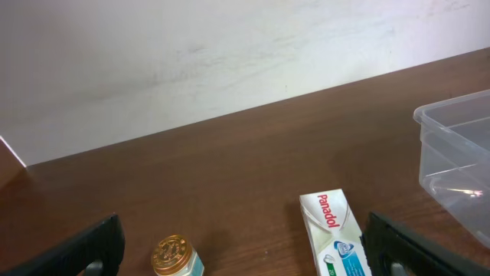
Camera-frame coordinates of the small gold-lidded jar (x right, y down, z forward), in centimeters? (-6.5, 11.4, 23.1)
